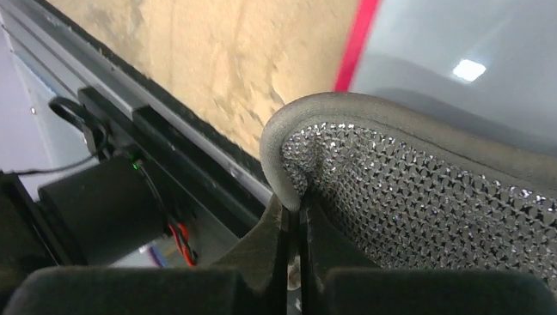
Where along the depth axis is the surface at (x=456, y=43), counting from the camera? Tell me briefly.
3.5 in.
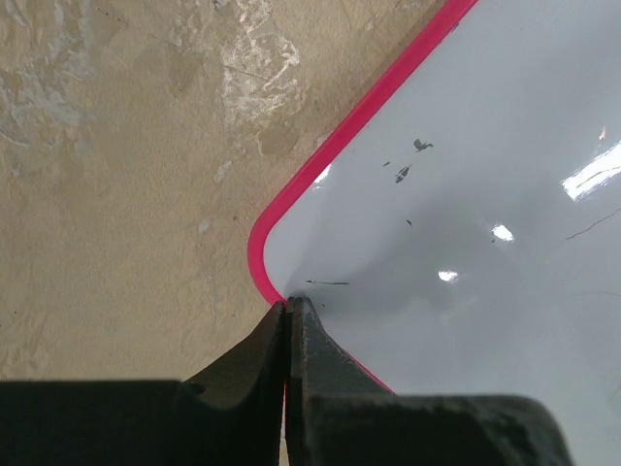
Where along the depth axis is the surface at (x=134, y=41), counting from the camera? Tell me briefly.
5.2 in.
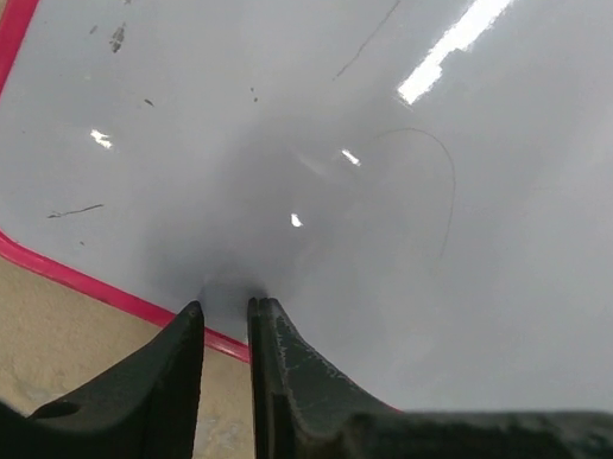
Where along the depth axis is the surface at (x=588, y=196), counting from the camera? Tell me briefly.
6.0 in.
